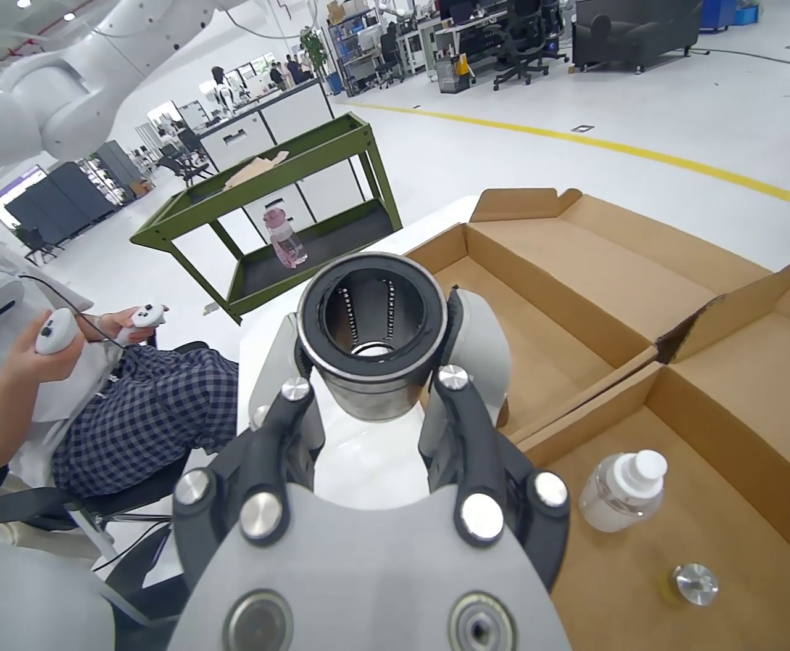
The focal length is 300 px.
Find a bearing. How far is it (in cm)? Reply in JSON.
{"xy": [365, 396], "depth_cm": 10.5}
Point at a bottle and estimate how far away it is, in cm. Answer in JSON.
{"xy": [619, 494], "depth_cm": 16.5}
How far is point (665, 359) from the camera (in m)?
0.244
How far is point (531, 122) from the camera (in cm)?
243.4
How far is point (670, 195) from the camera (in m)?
1.279
